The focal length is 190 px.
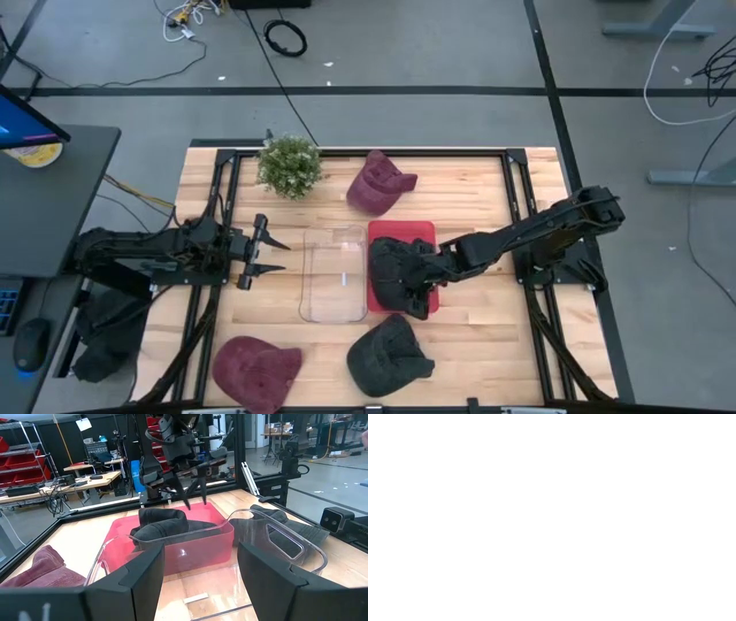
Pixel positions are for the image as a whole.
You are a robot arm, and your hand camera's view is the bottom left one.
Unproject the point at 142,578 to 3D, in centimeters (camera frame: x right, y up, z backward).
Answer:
(-1.6, -2.2, -6.8)

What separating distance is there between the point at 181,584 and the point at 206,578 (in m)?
0.049

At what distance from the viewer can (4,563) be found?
1.498 ft

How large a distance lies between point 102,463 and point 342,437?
473.6 centimetres

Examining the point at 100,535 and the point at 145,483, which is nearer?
the point at 145,483

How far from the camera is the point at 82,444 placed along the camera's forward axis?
3459 millimetres

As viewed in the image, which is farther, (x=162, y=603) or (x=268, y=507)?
(x=268, y=507)

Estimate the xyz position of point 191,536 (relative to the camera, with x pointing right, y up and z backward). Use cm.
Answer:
(1.1, -3.2, -34.5)

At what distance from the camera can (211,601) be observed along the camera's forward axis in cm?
30.1

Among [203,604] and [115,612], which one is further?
[203,604]

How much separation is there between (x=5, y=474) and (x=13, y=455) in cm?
41.3

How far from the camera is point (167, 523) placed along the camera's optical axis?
375 mm

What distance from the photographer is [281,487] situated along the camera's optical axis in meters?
0.763

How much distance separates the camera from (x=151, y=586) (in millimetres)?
80

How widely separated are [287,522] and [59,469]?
422.1 centimetres

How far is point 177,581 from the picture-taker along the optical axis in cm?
35.0

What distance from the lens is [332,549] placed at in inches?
14.88
